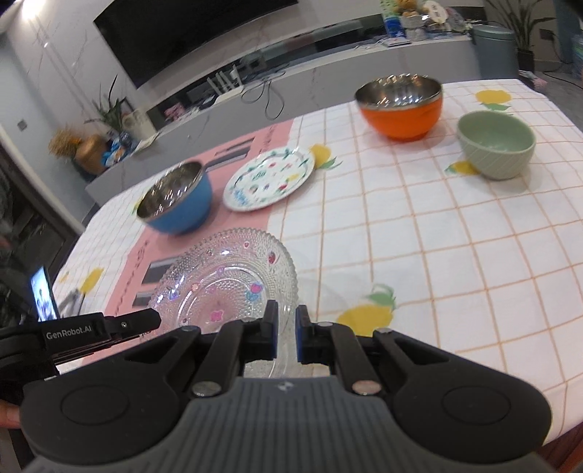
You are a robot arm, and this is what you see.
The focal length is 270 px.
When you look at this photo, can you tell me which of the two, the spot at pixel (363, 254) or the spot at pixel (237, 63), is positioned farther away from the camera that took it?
Ranking the spot at pixel (363, 254) and the spot at pixel (237, 63) by depth, the farther comes out as the spot at pixel (237, 63).
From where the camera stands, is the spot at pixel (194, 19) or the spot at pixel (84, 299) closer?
Of the spot at pixel (194, 19) and the spot at pixel (84, 299), the one in front from the camera's view is the spot at pixel (84, 299).
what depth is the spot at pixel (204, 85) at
The spot at pixel (204, 85) is at a depth of 153.8 cm.
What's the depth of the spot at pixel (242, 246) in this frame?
Looking through the camera, the spot at pixel (242, 246) is about 20.3 cm away.
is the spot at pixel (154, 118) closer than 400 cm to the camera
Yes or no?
yes
